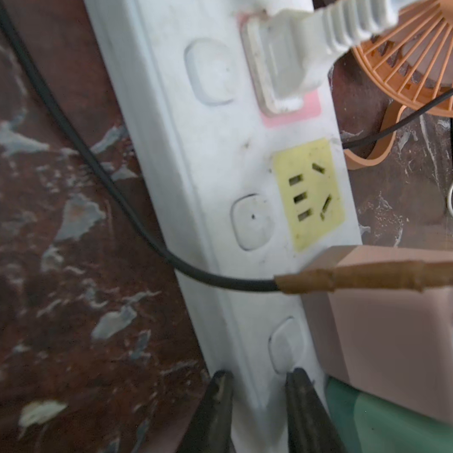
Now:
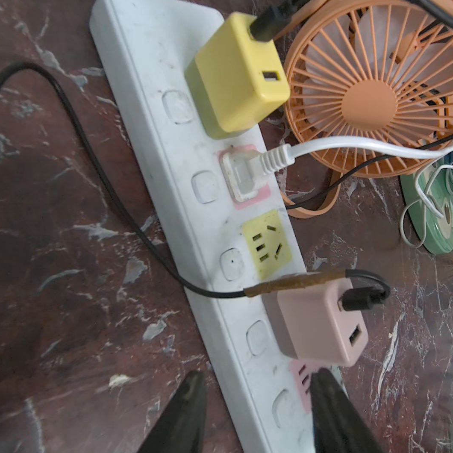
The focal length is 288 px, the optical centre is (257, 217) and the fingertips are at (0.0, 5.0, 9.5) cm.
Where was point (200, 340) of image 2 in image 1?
[192, 339]
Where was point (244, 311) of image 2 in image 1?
[268, 305]
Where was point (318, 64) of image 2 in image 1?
out of view
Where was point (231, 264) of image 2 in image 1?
[251, 222]
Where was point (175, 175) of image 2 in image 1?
[151, 31]
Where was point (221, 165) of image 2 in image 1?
[243, 38]
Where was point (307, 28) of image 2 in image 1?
out of view
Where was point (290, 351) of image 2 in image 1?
[339, 372]
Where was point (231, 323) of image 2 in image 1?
[245, 324]
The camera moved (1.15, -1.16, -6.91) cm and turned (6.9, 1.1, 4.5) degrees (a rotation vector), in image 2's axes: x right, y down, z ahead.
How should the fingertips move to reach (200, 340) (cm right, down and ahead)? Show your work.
Match in image 1: (192, 339)
Lens distortion: small
With the camera's turn undone = (192, 339) rotated by (-6.9, -1.1, -4.5) degrees = (194, 388)
Parallax in y = 388 − 340 = 48 px
Pixels from centre = 388 − 217 = 171 px
Depth = (focal length × move down − pixels from centre × move ahead) / parallax = (288 × (-1.16) − 171 × (-6.91)) / 48 = (-334.08 − (-1181.61)) / 48 = 847.53 / 48 = 17.7 cm
Right of the camera ≈ -3.5 cm
Down from the camera ≈ 7.0 cm
From the fingertips = (right, down, depth) − fingertips = (-3.5, 7.0, 17.7) − (0.0, 5.0, 9.5) = (-3.5, 2.0, 8.2) cm
Is that point where the fingertips would close? no
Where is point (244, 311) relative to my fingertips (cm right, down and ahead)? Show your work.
Match in image 1: (268, 305)
Lens distortion: small, but non-square pixels can throw off triangulation
Depth by eye ≈ 15.9 cm
Right of the camera ≈ -0.7 cm
Down from the camera ≈ 4.9 cm
From the fingertips = (right, down, depth) − fingertips = (-0.7, 4.9, 15.9) − (0.0, 5.0, 9.5) = (-0.7, -0.1, 6.4) cm
Is that point where the fingertips would close? no
